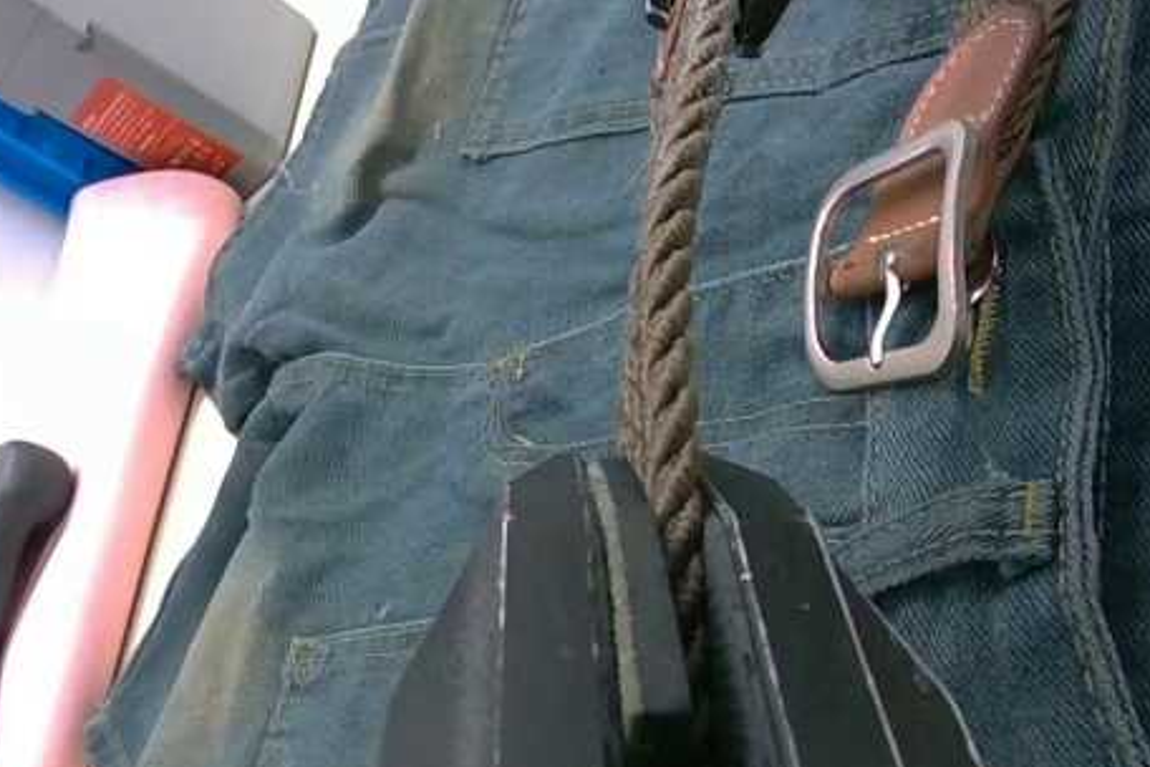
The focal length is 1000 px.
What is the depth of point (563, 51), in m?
0.356
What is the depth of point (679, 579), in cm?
7.2
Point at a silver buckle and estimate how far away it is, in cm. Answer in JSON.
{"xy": [929, 357], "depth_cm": 17.7}
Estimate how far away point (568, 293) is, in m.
0.299
